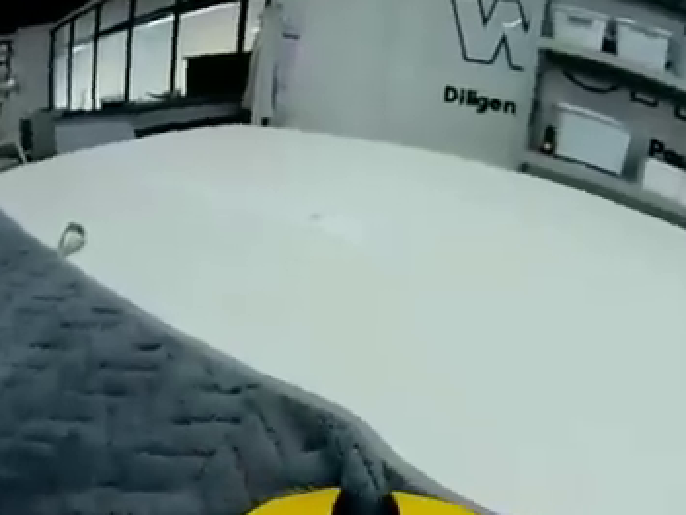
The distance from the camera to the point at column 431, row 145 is 255.3 centimeters.
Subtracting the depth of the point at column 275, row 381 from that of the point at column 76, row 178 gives 34.8 centimeters.
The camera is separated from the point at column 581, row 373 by 18.5 centimeters.
